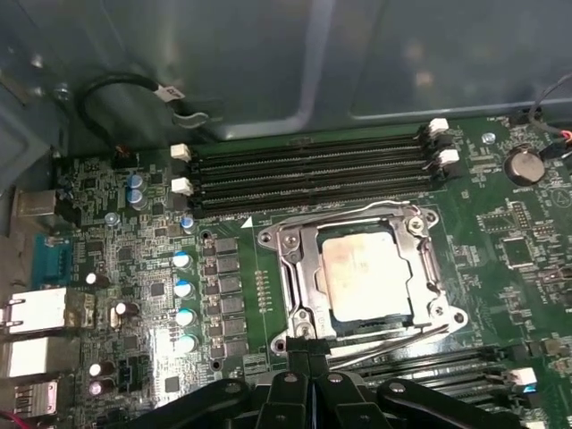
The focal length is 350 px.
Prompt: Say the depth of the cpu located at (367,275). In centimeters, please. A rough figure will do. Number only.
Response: 18

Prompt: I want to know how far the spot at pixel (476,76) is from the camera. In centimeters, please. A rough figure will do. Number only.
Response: 19

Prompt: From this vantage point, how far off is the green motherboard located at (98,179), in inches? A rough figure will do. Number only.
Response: 8

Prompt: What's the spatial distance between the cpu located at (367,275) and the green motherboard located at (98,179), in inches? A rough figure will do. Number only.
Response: 6

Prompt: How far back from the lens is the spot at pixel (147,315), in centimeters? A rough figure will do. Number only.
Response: 18

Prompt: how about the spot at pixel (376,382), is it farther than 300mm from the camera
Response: Nope

